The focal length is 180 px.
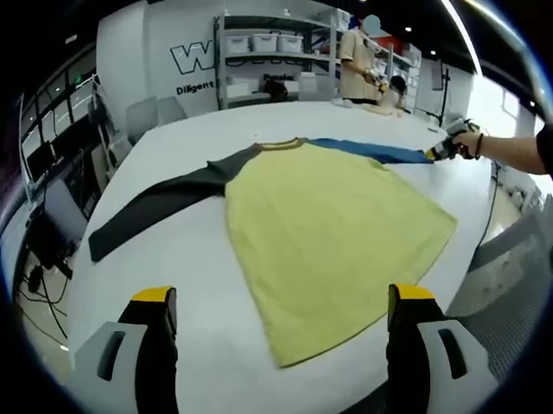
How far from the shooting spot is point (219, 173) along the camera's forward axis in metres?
0.343

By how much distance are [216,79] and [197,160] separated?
2.380 m

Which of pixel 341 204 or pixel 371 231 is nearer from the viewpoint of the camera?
pixel 371 231

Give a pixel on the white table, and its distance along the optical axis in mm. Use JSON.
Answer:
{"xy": [186, 259], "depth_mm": 199}

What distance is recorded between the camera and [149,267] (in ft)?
0.601

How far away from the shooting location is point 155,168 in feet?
1.288

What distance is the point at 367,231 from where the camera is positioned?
0.755 ft

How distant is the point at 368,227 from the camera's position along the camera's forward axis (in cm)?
23.6

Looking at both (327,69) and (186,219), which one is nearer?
(186,219)

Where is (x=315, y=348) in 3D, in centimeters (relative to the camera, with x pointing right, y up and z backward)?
(3.1, -12.6, -12.4)

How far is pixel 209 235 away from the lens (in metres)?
0.230

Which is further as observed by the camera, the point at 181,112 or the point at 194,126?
the point at 181,112

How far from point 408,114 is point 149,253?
207.1 centimetres

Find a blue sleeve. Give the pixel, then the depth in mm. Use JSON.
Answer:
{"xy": [371, 151], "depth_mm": 423}

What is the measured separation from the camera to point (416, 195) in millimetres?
295

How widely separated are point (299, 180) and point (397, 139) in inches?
20.99

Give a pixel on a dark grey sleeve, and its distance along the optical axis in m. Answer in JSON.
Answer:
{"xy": [164, 203], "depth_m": 0.276}

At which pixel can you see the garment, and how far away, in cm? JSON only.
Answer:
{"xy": [328, 233], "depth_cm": 22.9}

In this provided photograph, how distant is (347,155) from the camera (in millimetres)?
404

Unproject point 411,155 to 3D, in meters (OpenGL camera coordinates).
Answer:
(0.404, 0.157, -0.443)

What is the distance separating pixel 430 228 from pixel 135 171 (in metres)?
0.700
